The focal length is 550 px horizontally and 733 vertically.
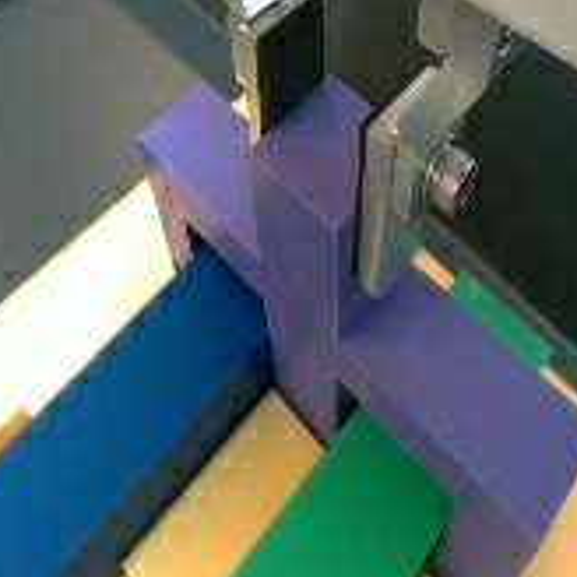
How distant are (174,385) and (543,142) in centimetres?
18.5

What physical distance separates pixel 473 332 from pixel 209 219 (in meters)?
0.087

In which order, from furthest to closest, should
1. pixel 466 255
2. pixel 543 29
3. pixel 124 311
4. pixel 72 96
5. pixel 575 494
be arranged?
pixel 72 96
pixel 466 255
pixel 124 311
pixel 575 494
pixel 543 29

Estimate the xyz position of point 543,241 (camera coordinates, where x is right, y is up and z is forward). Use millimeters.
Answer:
(125, 17, 267)

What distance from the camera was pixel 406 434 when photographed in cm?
15.0

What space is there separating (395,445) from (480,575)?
0.124 ft

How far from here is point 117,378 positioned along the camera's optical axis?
18.0cm

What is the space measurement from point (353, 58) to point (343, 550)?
221mm

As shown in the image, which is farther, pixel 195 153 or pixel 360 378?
pixel 195 153

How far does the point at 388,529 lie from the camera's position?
15.7cm

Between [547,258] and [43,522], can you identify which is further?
[547,258]

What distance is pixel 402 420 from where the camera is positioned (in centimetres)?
14.7

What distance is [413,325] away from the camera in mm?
155

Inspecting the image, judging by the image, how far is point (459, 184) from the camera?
11.2cm

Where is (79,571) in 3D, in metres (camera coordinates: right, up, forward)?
(-0.062, -0.064, 0.162)

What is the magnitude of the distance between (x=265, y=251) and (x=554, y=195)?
16.4 cm

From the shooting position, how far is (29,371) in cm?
21.1

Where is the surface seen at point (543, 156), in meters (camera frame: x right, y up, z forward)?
(0.118, 0.046, 0.252)

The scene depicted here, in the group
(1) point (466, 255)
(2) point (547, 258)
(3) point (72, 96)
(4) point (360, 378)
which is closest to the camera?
(4) point (360, 378)

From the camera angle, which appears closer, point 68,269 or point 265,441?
point 265,441

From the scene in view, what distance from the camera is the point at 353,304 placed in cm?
15.1

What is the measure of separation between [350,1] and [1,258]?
21.5 centimetres

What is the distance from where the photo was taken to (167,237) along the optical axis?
0.227 m
